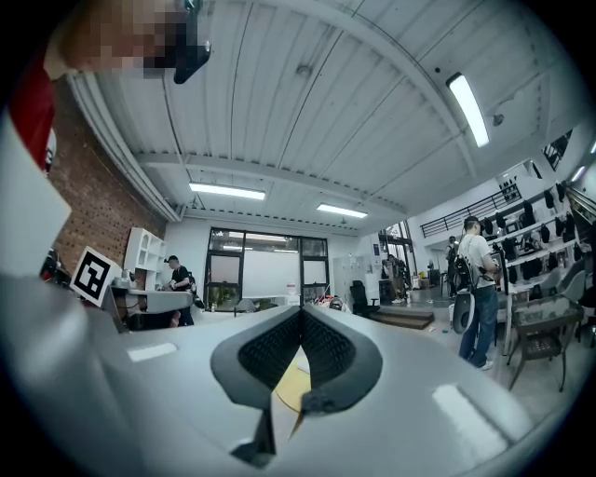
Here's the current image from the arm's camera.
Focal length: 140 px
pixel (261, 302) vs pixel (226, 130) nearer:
Pixel (226, 130)
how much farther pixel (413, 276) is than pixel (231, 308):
6.2 ft
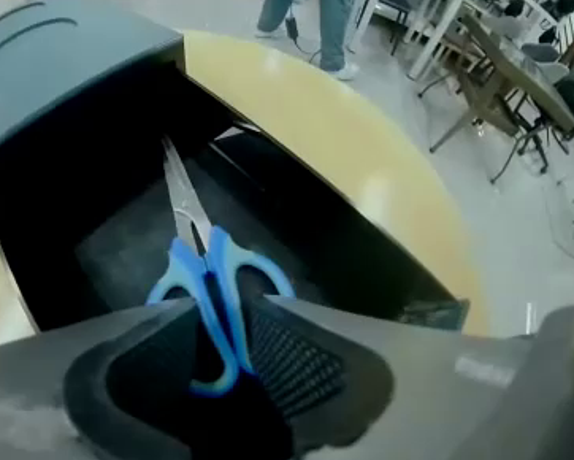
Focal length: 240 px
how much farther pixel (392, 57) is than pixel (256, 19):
0.8 ft
